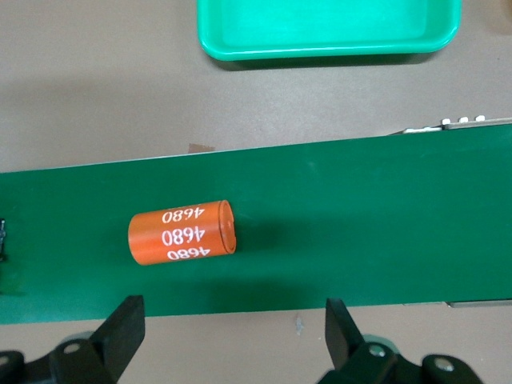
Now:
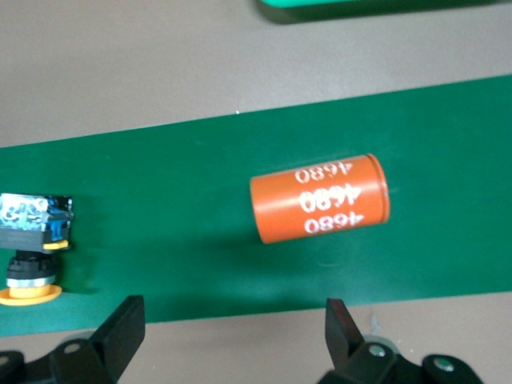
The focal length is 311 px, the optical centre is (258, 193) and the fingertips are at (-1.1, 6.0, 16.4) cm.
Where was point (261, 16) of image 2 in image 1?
[211, 62]
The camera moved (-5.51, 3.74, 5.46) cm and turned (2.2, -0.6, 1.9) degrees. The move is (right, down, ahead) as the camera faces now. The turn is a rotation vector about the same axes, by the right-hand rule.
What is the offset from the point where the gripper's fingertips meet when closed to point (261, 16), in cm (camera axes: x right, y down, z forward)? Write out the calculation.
Same point in image 1: (211, 62)
Lens distortion: small
With the camera's turn undone = (211, 62) rotated by (-2.2, 0.6, -1.9) degrees = (211, 78)
Parallax in y = 78 - 16 = 62 px
Pixels from centre = 78 - 193 = -115 px
Depth = (focal length * move down - pixels from centre * move ahead) / parallax = (311 * 3.74 - (-115) * 5.46) / 62 = (1163.14 - (-627.9)) / 62 = 1791.04 / 62 = 28.9 cm
Right of the camera ~ 0.3 cm
Down from the camera ~ -16.6 cm
From the fingertips = (right, down, depth) - fingertips = (0.3, -16.6, 28.9) - (-1.1, 6.0, 16.4) = (1.4, -22.6, 12.5) cm
Between the fingers? no
